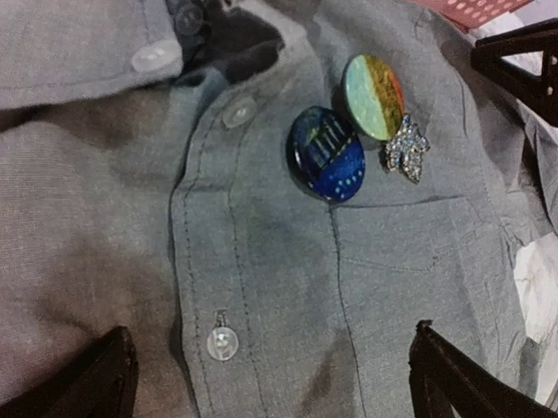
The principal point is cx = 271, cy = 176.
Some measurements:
<question>in camera coordinates (x right, y down, z forward), what is the position of the white button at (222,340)? use m.</question>
<answer>(-0.016, 0.053, 0.101)</answer>
